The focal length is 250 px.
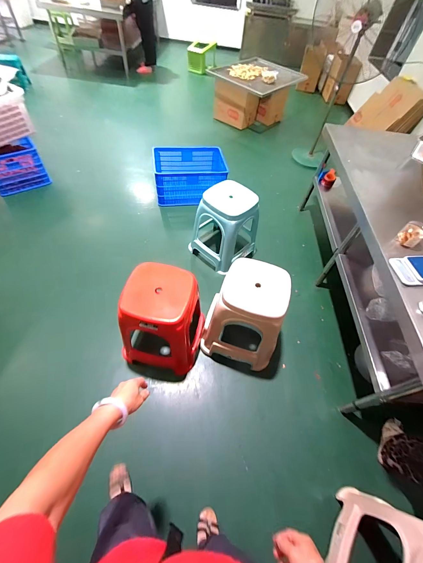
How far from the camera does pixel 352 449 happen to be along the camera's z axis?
116.3 centimetres

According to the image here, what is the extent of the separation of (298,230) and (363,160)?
0.597 metres

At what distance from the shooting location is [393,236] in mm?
1083

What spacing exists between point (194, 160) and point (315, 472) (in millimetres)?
2224

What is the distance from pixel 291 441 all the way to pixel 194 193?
1766 millimetres

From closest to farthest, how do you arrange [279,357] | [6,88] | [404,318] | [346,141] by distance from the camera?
[404,318] → [279,357] → [346,141] → [6,88]

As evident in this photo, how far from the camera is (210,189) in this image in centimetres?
151.9

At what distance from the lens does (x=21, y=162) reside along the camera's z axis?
1.884 metres

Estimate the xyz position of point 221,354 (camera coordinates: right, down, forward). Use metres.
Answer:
(0.053, 0.391, 1.315)

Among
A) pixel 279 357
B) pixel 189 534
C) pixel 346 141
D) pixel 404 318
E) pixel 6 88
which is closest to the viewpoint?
pixel 404 318

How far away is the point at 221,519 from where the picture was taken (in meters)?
1.027

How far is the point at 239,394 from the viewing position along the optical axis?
127.6 cm

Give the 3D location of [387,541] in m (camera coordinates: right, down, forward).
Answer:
(0.726, 1.074, 1.000)

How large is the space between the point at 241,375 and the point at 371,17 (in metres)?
2.704

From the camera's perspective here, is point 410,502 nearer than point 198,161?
Yes

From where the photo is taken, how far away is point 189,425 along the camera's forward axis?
1.203m

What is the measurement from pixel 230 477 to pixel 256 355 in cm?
54.9

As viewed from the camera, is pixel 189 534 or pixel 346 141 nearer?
pixel 189 534

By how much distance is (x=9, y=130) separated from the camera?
184.6cm

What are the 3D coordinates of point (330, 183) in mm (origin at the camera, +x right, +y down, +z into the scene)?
(902, -737, 1878)

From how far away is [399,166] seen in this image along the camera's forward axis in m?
1.648

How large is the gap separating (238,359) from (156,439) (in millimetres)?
543
